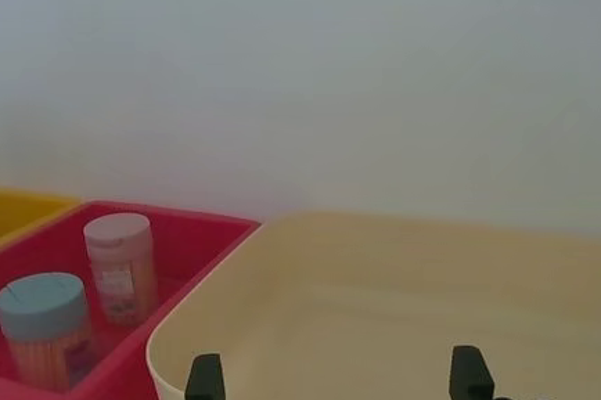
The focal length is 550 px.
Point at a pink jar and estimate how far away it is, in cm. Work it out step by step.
Position in the image: (117, 238)
Endpoints: (95, 274), (152, 264)
Apparent size = √((152 − 95)² + (274 − 264)²) = 58 px
Physical size ≈ 4.3 cm
Distance from the camera = focal length × physical size / apparent size = 550 × 4.3 / 58 = 40.8 cm
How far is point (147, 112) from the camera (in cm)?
48.2
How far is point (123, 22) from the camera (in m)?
0.453
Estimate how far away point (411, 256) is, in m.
0.459
